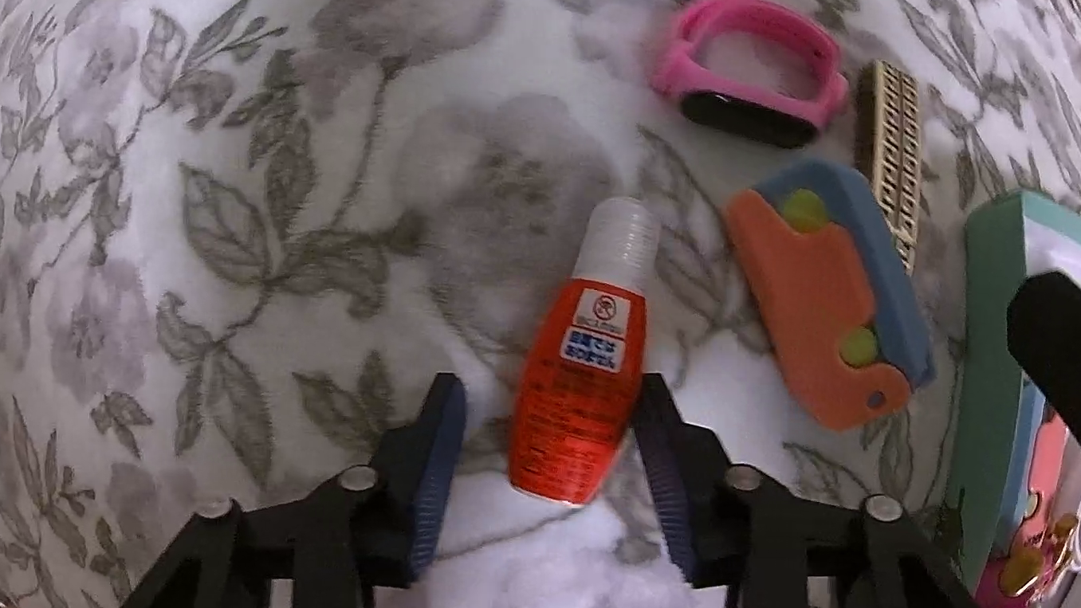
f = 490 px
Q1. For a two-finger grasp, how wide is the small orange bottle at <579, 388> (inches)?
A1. Just about 1.0in.

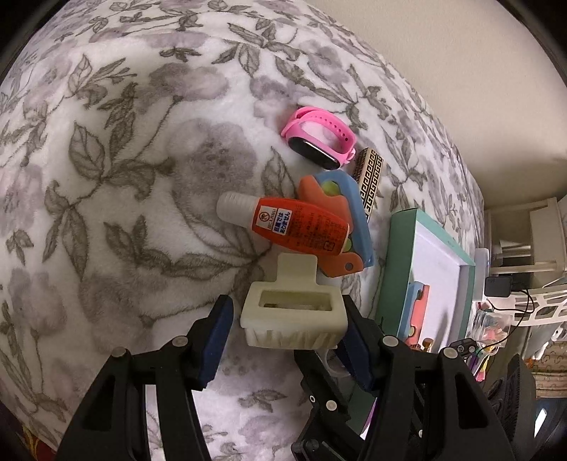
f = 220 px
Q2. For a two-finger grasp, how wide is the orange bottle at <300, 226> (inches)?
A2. Just about 1.0in.

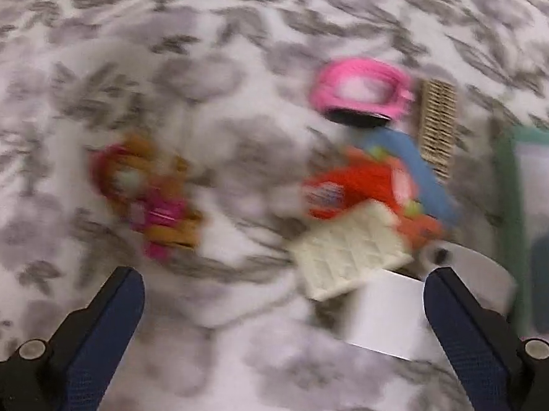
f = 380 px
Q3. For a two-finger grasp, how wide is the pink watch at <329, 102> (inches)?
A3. Just about 2.4in.

